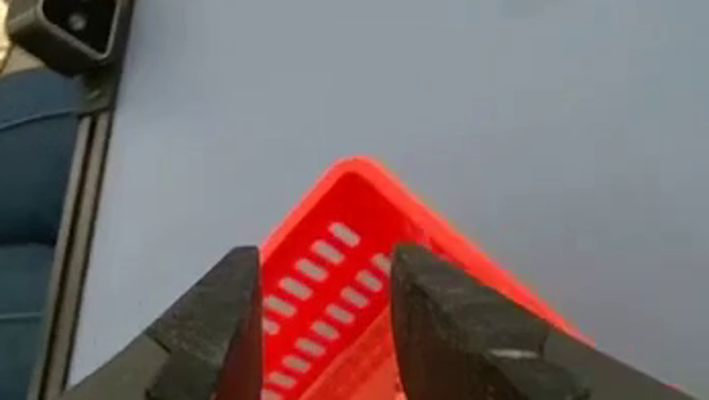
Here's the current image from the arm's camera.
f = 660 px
<question>Which has the larger depth value, the spot at (542, 296) or the spot at (106, 262)?</question>
<answer>Of the spot at (542, 296) and the spot at (106, 262), the one sitting further away is the spot at (106, 262).</answer>
<question>Which has the larger depth value, the spot at (636, 305) or the spot at (123, 37)?</question>
<answer>Of the spot at (636, 305) and the spot at (123, 37), the one sitting further away is the spot at (123, 37).</answer>
<question>Which has the larger depth value, the spot at (288, 56) or the spot at (149, 358)?</question>
<answer>Of the spot at (288, 56) and the spot at (149, 358), the one sitting further away is the spot at (288, 56).</answer>
<question>The spot at (430, 345): more than 4.5 centimeters from the lens or not?</question>
<answer>yes</answer>
<question>How far are the spot at (106, 262) and the spot at (149, 358) from each other (centimeters)? A rough figure will do.</question>
<answer>The spot at (149, 358) lies at a distance from the spot at (106, 262) of about 24 centimeters.</answer>
